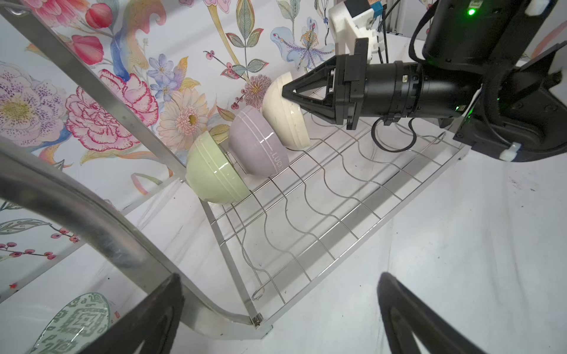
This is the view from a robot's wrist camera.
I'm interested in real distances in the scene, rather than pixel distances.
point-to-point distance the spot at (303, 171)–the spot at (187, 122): 0.296 m
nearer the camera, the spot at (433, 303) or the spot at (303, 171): the spot at (433, 303)
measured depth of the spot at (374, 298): 0.245 m
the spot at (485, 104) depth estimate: 0.176 m
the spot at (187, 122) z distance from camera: 0.466 m
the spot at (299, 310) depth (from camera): 0.258 m
